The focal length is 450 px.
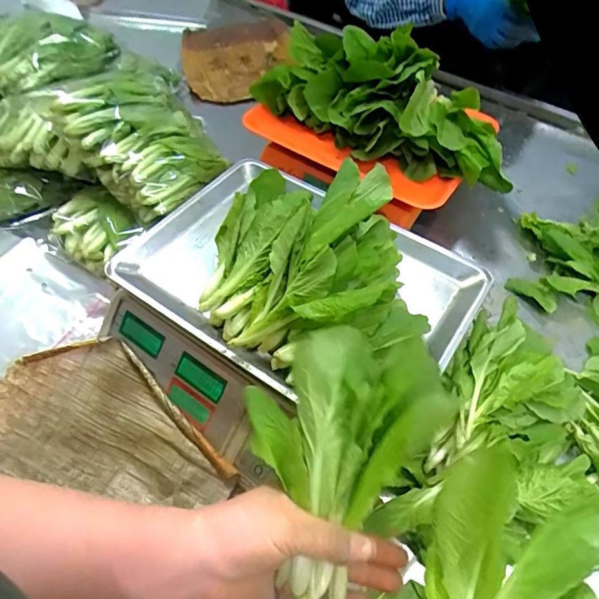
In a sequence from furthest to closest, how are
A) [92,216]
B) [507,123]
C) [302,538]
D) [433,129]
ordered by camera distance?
[507,123]
[92,216]
[433,129]
[302,538]

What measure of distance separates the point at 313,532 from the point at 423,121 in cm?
44.8

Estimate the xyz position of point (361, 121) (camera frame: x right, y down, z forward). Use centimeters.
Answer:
(7.6, -21.9, 56.0)

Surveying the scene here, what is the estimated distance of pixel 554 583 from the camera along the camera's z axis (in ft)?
0.913

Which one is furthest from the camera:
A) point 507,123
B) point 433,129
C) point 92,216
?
point 507,123

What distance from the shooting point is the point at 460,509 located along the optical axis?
0.272 meters

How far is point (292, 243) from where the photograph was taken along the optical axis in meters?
0.432

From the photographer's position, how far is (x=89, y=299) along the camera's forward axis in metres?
0.576

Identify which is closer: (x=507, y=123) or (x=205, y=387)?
(x=205, y=387)

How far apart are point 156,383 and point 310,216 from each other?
0.235 metres

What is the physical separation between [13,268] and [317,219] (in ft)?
1.399

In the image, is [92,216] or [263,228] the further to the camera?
[92,216]

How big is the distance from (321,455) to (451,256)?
0.966ft

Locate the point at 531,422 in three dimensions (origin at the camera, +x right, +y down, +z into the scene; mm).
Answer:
(238, 126, 466)

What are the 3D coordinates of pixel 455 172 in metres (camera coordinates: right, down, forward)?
(0.199, -0.162, 0.579)

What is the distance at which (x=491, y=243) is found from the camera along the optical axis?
679 millimetres

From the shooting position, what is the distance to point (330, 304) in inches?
14.87

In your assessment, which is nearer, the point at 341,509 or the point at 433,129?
the point at 341,509

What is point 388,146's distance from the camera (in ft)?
1.842

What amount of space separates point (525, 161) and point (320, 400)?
0.691 m

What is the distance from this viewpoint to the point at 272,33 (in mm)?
1071

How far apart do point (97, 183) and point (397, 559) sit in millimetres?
551

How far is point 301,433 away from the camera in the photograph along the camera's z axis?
0.314 meters
